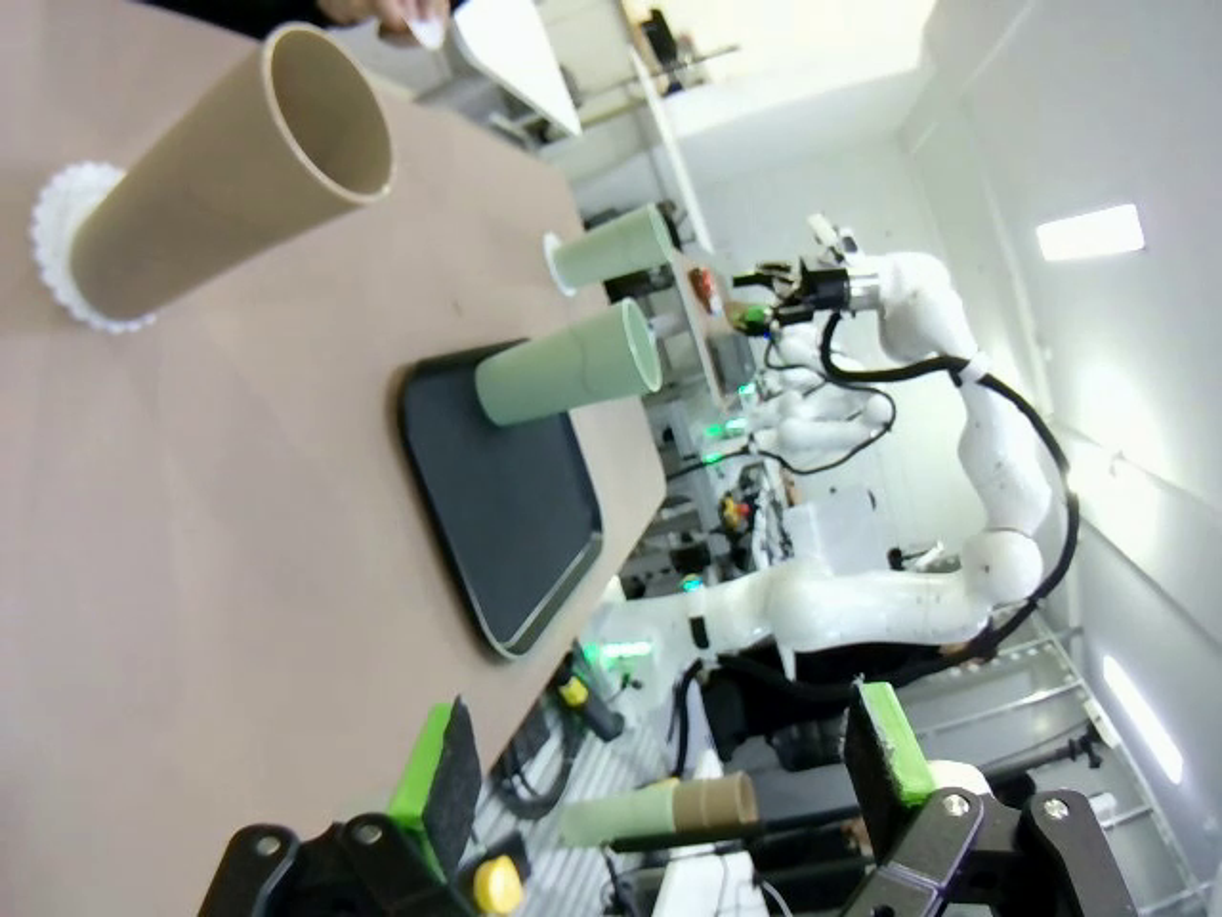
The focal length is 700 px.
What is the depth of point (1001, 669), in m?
4.389
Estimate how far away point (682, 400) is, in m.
2.687
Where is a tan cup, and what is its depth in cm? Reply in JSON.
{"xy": [281, 151], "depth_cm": 21.1}
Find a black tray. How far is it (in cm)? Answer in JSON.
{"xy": [506, 491], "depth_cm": 65.0}
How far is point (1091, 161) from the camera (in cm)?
241.8
